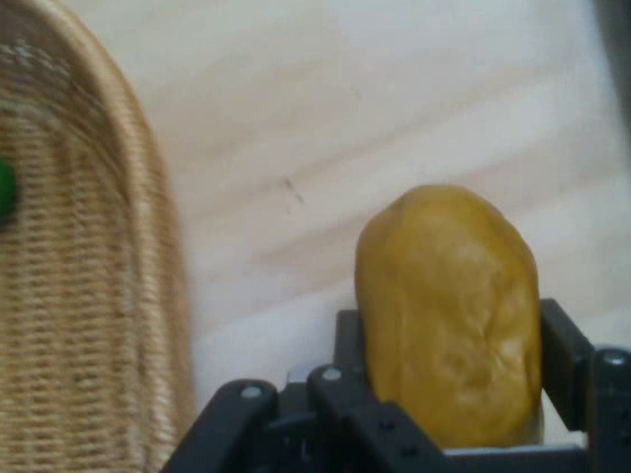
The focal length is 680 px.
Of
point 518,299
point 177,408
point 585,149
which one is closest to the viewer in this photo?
point 518,299

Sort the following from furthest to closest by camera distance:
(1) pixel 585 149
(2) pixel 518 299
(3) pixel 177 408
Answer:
1. (1) pixel 585 149
2. (3) pixel 177 408
3. (2) pixel 518 299

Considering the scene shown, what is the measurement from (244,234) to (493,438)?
0.552 feet

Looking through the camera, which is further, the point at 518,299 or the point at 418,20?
the point at 418,20

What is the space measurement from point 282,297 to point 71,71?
13.0 cm

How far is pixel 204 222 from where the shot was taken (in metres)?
0.303

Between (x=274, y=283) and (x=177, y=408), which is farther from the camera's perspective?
(x=274, y=283)

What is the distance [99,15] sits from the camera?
12.77 inches

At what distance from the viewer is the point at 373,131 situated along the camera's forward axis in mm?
293

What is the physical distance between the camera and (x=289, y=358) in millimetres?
289

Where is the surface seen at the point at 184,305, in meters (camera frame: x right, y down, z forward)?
(-0.048, 0.025, 0.250)

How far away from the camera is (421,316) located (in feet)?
0.540

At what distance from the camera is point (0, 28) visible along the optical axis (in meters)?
0.298

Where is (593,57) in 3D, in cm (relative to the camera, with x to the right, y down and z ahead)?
(11.4, -7.4, 28.0)

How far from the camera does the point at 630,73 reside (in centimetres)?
27.6

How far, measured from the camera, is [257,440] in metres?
0.127

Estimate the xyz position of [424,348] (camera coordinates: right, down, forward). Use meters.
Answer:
(0.026, 0.026, 0.161)

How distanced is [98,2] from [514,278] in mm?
250

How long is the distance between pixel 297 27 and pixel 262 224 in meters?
0.090

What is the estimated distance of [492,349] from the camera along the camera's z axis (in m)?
0.159

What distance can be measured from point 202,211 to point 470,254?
0.163 m

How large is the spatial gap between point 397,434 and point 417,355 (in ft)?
0.178
